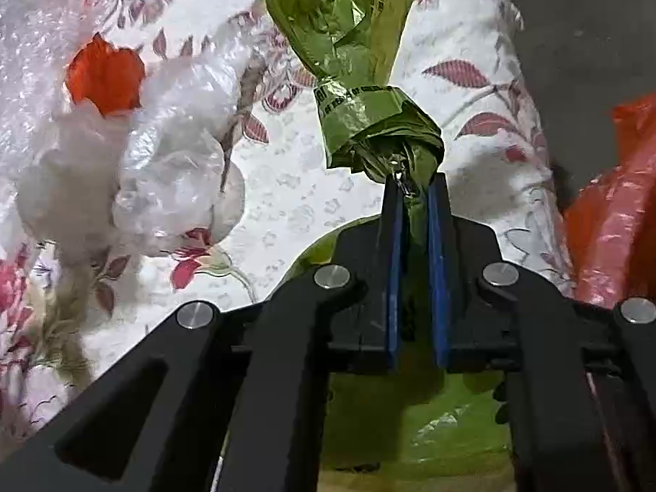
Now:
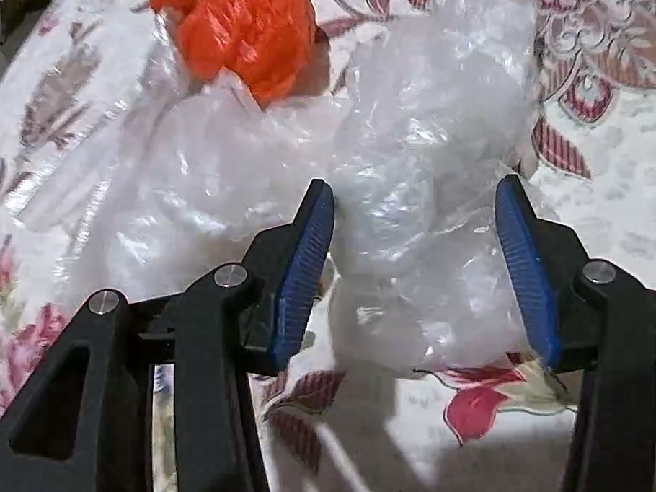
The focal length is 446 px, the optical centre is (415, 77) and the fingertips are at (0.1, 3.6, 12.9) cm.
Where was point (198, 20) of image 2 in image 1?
[76, 73]
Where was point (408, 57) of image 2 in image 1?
[169, 79]
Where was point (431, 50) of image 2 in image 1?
[181, 75]
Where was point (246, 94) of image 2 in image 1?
[95, 110]
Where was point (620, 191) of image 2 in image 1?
[284, 149]
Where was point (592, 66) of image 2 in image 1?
[290, 78]
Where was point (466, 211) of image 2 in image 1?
[179, 152]
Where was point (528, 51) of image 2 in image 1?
[239, 73]
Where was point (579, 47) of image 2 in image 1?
[287, 68]
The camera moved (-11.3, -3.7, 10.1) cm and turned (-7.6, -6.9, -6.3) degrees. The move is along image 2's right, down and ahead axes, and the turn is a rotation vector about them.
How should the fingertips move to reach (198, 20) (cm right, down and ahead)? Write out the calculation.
Match in image 1: (76, 73)
Lens distortion: too large to triangulate
Depth ~ 16.6 cm
Right of the camera ~ -8.9 cm
Down from the camera ~ -2.3 cm
From the fingertips = (right, down, depth) - fingertips = (-8.9, -2.3, 16.6) - (0.1, 3.6, 12.9) = (-9.0, -5.9, 3.7) cm
Between the fingers? no
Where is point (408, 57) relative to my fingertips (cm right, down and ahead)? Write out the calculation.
Match in image 1: (169, 79)
Lens distortion: too large to triangulate
Depth ~ 14.2 cm
Right of the camera = (x - centre x) * depth / focal length = (408 - 415) * 14.2 / 446 = -0.2 cm
Down from the camera = (y - centre y) * depth / focal length = (57 - 77) * 14.2 / 446 = -0.6 cm
From the fingertips = (right, down, depth) - fingertips = (-0.2, -0.6, 14.2) - (0.1, 3.6, 12.9) = (-0.3, -4.2, 1.3) cm
Between the fingers? no
